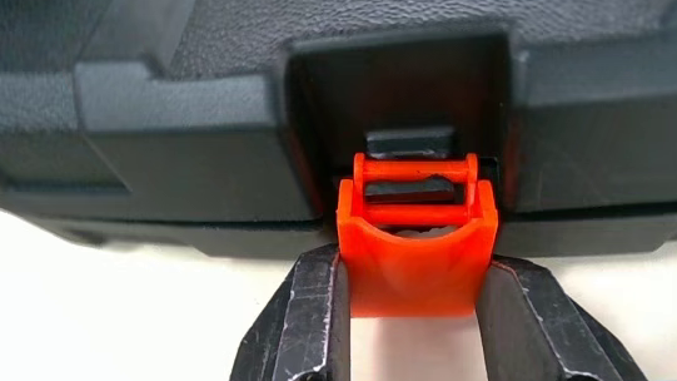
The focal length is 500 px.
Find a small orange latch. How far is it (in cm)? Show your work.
Pixel: (417, 246)
Opposite edges: (338, 235), (496, 235)
Span in the image = 496 - 338 = 158 px
Physical span ≈ 2.7 cm
Distance = focal length × physical span / span in the image = 500 × 2.7 / 158 = 8.5 cm
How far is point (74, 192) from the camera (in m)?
0.093
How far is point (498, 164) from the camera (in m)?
0.080
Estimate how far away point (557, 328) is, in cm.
7.0
